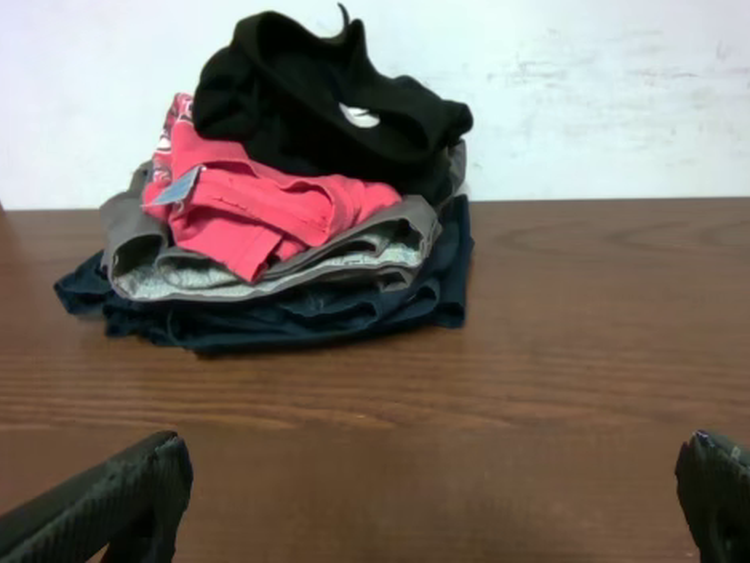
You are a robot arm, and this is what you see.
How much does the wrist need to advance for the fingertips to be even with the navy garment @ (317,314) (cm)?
That'd be 23.5 cm.
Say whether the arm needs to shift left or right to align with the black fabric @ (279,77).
Left, no doubt.
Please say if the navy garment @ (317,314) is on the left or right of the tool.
That's left.
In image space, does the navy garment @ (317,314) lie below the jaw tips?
No.
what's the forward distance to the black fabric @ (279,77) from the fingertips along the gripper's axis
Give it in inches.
That'd be 11.0 in.
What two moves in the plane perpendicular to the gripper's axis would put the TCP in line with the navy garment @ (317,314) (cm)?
Shift 8.1 cm left and 10.7 cm down.
